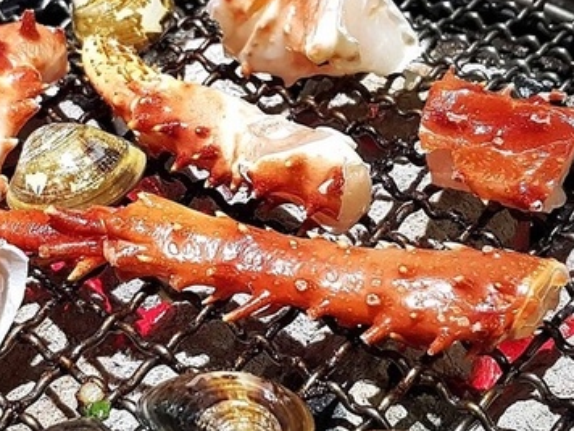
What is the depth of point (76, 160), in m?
0.275
